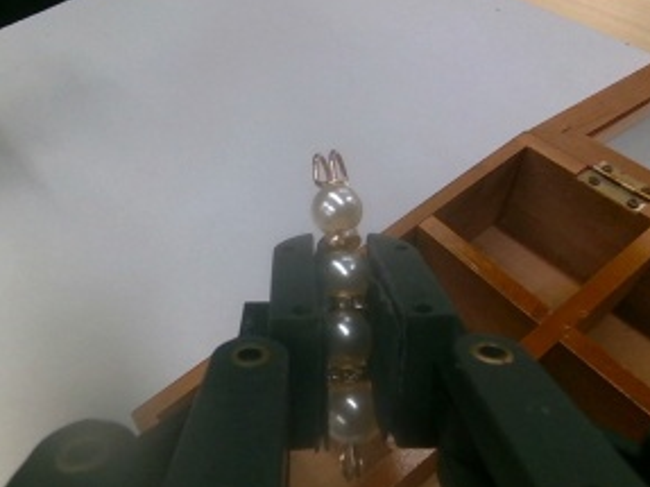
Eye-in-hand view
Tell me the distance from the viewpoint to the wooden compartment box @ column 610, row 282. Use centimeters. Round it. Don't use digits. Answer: Seventeen centimetres.
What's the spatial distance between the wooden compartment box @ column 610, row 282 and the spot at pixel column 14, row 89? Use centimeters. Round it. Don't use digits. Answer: Forty-two centimetres.
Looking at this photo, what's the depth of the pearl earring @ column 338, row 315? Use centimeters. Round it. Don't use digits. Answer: Nine centimetres.
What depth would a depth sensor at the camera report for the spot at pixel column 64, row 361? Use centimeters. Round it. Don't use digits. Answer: Twenty-three centimetres.
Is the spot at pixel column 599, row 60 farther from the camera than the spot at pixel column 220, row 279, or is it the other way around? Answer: The spot at pixel column 599, row 60.
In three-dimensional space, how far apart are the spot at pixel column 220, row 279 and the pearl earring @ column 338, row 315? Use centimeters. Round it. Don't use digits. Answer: Seventeen centimetres.
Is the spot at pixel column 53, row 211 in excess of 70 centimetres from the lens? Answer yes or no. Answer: No.
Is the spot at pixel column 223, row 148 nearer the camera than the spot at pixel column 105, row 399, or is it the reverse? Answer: The spot at pixel column 105, row 399.
